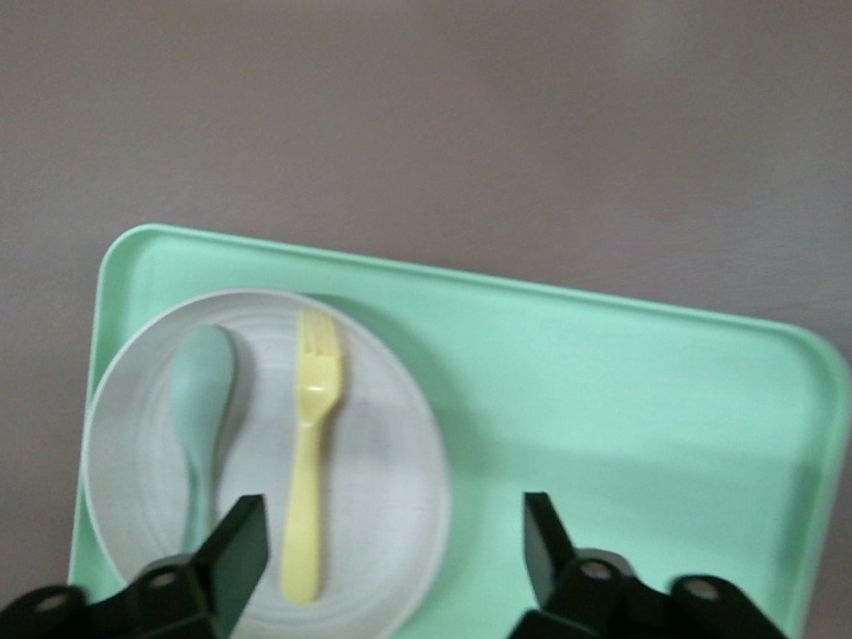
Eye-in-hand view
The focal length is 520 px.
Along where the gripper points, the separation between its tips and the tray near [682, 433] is 3.1 inches.
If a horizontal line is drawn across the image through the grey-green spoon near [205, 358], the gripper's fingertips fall below it.
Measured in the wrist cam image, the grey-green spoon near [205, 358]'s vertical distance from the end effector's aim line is 1.1 inches up.
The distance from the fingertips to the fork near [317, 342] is 4.6 inches.
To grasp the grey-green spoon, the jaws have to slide left.
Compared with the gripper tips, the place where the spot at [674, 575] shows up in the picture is lower.
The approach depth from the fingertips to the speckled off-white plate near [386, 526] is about 3.9 inches.
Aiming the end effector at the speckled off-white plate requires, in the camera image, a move down.
